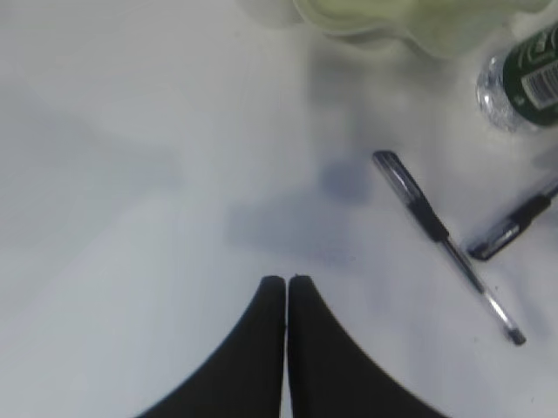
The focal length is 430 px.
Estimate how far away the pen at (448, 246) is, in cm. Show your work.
Actual span ≈ 15.0 cm
Endpoints: (380, 150), (517, 345)
Span in the image = sqrt((517 - 380)^2 + (345 - 150)^2) = 238 px
Distance = focal length * actual span / span in the image = 430 * 15.0 / 238 = 27.1 cm
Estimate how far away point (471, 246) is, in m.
0.28
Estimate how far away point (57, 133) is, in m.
0.23
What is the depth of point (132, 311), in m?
0.23
